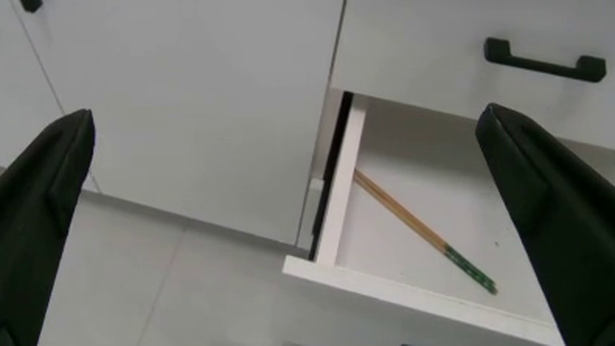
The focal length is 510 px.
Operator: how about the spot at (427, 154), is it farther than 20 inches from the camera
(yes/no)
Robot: Yes
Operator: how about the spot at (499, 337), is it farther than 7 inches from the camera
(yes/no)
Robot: Yes
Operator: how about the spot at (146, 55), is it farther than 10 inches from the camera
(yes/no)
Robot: Yes
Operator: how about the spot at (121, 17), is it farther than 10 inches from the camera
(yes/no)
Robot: Yes
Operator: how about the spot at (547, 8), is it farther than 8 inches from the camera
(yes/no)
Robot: Yes
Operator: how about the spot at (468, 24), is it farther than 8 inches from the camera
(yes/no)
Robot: Yes
